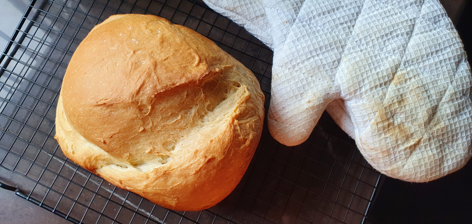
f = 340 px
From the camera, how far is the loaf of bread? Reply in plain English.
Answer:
Judging by eye, the loaf of bread is 29.9 centimeters from the camera.
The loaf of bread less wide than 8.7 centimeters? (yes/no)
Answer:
no
